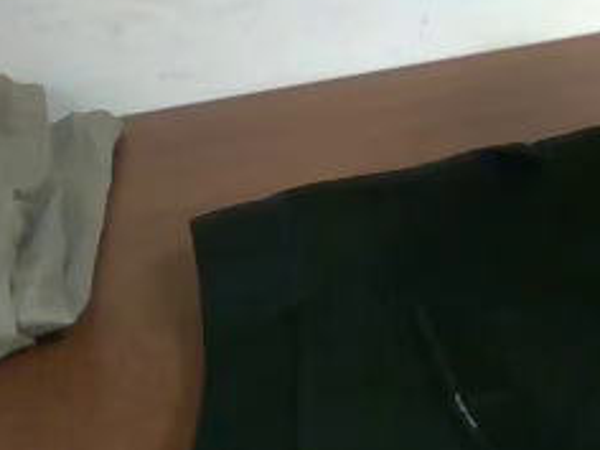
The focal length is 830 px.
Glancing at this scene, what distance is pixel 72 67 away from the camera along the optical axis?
0.606m

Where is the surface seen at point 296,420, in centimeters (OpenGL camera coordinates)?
(-0.1, -7.8, -33.5)

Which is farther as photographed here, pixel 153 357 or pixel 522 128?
pixel 522 128

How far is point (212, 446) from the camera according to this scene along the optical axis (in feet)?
1.087

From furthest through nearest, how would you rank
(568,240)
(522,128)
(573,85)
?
(573,85) → (522,128) → (568,240)

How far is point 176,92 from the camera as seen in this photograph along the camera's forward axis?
0.625 meters

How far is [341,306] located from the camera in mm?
385

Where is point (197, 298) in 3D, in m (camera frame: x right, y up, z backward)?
(-0.051, -0.037, -0.426)

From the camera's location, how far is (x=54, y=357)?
0.403 meters

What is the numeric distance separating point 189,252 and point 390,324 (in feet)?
0.451

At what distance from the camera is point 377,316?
0.377 metres

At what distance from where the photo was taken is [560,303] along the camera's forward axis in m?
0.363

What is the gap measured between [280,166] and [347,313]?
0.168m

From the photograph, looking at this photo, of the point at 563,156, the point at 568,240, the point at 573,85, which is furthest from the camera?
the point at 573,85

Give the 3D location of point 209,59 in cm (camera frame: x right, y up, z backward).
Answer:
(-6.6, 12.3, -61.2)

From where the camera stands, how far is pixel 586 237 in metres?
0.389

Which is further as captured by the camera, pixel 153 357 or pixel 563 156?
pixel 563 156

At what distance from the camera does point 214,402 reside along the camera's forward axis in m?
0.349

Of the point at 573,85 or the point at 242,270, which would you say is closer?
the point at 242,270

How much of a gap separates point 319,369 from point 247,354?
3.5 cm

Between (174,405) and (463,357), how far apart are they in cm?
12.5

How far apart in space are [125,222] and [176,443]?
0.186m

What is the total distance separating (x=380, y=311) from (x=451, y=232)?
63mm
